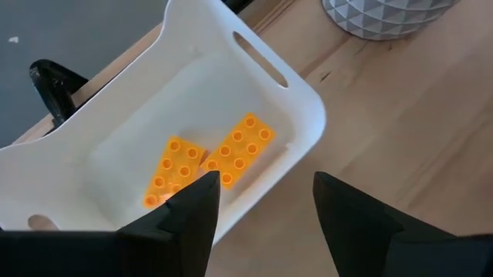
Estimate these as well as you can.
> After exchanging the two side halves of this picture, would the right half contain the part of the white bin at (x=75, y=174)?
Yes
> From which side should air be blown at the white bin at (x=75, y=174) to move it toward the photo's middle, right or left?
Left
